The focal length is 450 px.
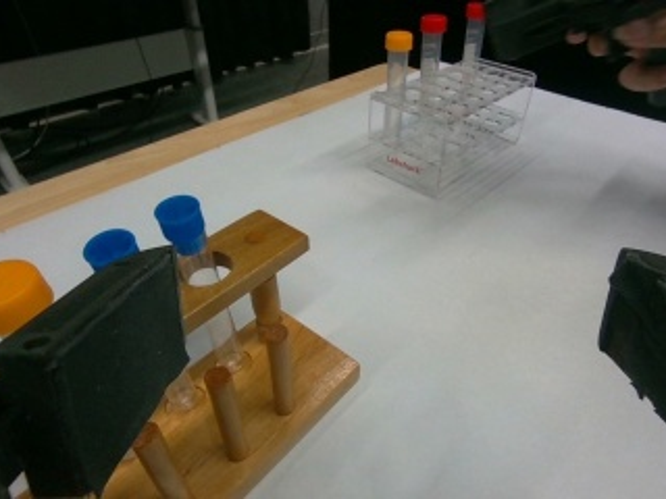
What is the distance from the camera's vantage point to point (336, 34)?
1.502 m

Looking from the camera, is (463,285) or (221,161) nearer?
(463,285)

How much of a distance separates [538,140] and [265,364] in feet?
1.294

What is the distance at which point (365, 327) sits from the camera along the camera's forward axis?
28.1 cm

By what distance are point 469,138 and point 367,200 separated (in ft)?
0.397

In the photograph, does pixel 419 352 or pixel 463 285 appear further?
pixel 463 285

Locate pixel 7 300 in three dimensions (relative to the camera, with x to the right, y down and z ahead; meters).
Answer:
(-0.090, 0.014, 0.128)

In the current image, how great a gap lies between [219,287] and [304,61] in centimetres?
266.5

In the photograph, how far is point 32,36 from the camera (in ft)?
5.361

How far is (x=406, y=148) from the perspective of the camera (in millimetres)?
399

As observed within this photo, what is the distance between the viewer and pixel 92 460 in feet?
0.217

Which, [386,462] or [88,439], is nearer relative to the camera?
[88,439]

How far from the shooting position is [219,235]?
0.702 feet

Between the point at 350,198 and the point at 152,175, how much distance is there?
0.187 metres

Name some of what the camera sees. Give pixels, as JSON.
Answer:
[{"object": "clear rack", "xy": [450, 136]}]

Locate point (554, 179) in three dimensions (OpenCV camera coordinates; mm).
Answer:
(209, -66, 417)

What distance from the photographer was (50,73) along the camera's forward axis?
148.6 centimetres

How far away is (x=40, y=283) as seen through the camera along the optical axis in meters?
0.137
